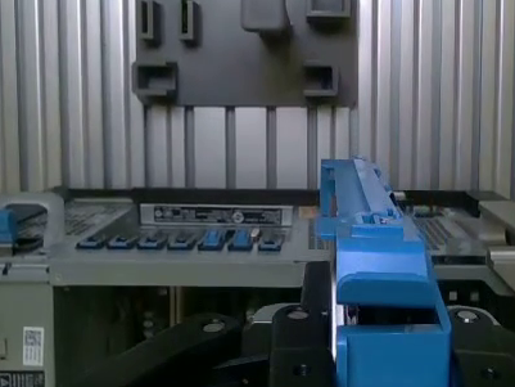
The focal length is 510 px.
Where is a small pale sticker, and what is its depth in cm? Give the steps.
Location: (34, 333)
Endpoints: (32, 366), (34, 327)
Size in the image = √((34 - 32)² + (366 - 327)²) = 39 px
Physical size ≈ 2.6 cm
Depth = focal length × physical size / size in the image = 510 × 2.6 / 39 = 34.0 cm
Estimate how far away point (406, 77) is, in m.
0.49
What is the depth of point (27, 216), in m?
0.36
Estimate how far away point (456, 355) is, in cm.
9.6
